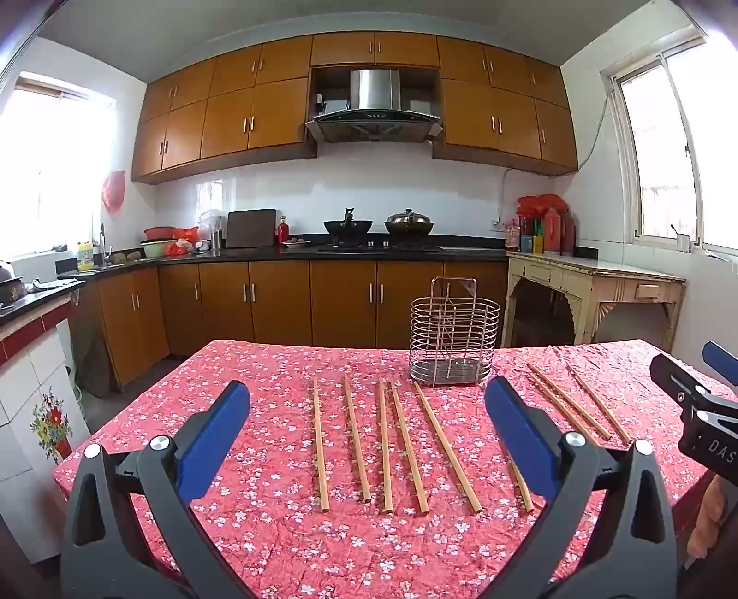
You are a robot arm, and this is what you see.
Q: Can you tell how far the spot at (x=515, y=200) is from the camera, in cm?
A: 198.6
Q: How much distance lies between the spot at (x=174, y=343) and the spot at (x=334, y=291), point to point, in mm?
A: 1275
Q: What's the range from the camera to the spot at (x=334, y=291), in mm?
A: 1596
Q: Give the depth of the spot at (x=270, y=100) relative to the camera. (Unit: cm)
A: 151.4
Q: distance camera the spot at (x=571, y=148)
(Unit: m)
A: 1.526
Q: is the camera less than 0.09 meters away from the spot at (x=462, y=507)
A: No.
